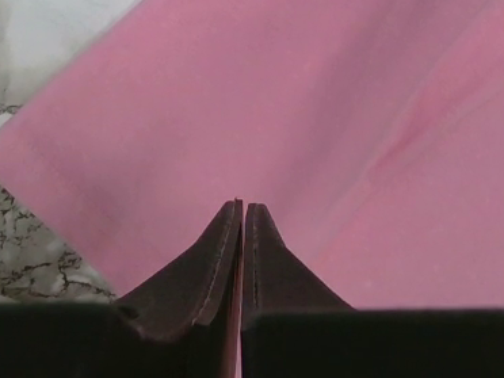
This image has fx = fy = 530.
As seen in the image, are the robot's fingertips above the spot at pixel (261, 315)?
yes
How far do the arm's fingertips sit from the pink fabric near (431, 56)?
approx. 0.106 metres
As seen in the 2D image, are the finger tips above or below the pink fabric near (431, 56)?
below
